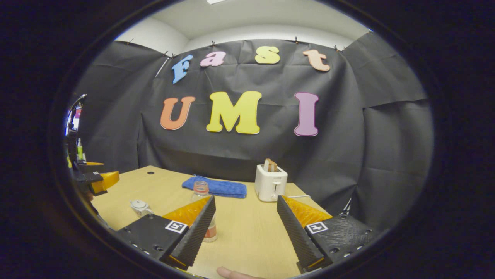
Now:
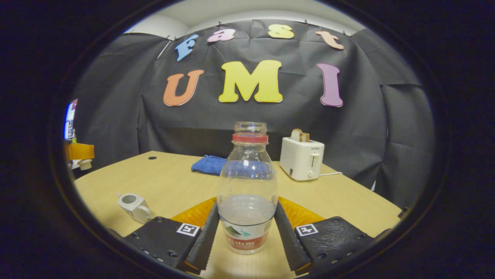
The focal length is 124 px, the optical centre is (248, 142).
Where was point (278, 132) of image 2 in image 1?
[254, 159]
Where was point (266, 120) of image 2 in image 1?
[244, 149]
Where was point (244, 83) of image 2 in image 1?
[228, 114]
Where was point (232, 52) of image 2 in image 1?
[219, 81]
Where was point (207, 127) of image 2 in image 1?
[196, 152]
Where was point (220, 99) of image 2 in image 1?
[207, 128]
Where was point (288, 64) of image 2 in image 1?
[269, 94]
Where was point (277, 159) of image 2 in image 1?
[253, 180]
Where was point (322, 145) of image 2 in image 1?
[285, 174]
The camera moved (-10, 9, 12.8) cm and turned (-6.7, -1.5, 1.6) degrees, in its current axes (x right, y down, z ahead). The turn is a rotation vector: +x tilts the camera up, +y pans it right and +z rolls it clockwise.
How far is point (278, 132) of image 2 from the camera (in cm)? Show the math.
Match in image 1: (254, 159)
Lens distortion: small
Without the rotation = (254, 159) rotated by (6.7, 1.5, -1.6) degrees = (257, 144)
Disparity in x = 257 − 278 = -21 px
Pixels from centre = 257 − 248 = 9 px
Depth = (focal length × move right − pixels from centre × move ahead) / disparity = (124 × (-10) − 9 × 12.8) / (-21) = (-1240 − 115.2) / (-21) = -1355.2 / (-21) = 64.5 cm
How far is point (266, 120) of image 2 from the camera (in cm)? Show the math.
Match in image 1: (244, 149)
Lens distortion: small
Without the rotation = (244, 149) rotated by (6.7, 1.5, -1.6) degrees = (247, 135)
Disparity in x = 247 − 266 = -19 px
Pixels from centre = 247 − 248 = -1 px
Depth = (focal length × move right − pixels from centre × move ahead) / disparity = (124 × (-10) − (-1) × 12.8) / (-19) = (-1240 − (-12.8)) / (-19) = -1227.2 / (-19) = 64.6 cm
